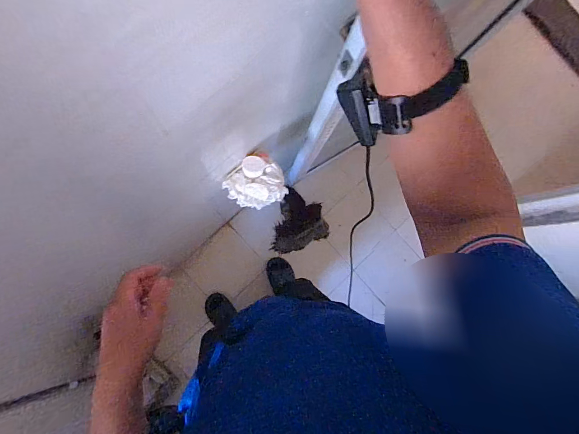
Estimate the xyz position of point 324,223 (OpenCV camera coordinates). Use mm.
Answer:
(181, 37, 1716)

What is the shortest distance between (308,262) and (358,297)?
321mm

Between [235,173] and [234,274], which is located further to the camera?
[234,274]

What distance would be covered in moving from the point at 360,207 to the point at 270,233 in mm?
472

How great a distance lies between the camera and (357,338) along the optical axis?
29.23 inches

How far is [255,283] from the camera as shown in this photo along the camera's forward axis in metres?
1.719

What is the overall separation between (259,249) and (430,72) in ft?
4.905

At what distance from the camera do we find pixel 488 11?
0.960m

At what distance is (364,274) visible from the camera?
68.57 inches

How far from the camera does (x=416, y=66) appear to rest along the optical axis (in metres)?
0.277

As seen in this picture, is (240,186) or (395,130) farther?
(240,186)

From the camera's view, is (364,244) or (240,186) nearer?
(240,186)

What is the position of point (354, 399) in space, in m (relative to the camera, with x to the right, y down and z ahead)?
(0.137, 0.384, 0.696)

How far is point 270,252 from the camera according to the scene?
5.675 ft

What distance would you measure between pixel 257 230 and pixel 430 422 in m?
1.190

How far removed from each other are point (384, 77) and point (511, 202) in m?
0.183

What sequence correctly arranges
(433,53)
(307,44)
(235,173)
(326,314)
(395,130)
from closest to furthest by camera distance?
(433,53) < (395,130) < (307,44) < (326,314) < (235,173)

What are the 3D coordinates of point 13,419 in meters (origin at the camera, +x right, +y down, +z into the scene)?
(-0.428, 0.315, 0.524)

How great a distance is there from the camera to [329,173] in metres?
1.647

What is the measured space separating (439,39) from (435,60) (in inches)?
0.59

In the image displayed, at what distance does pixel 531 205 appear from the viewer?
1.604 metres

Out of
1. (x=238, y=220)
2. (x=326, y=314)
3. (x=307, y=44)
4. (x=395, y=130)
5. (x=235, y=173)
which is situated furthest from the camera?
(x=238, y=220)

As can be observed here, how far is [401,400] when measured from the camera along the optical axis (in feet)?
2.254
